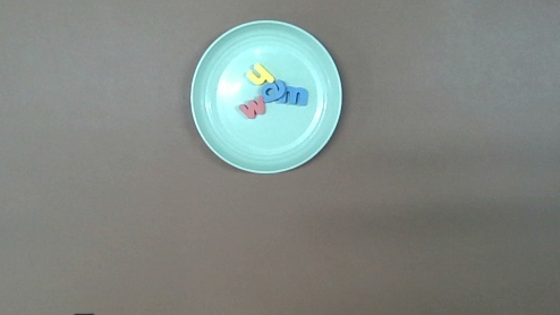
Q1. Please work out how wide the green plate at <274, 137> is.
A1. 199 mm

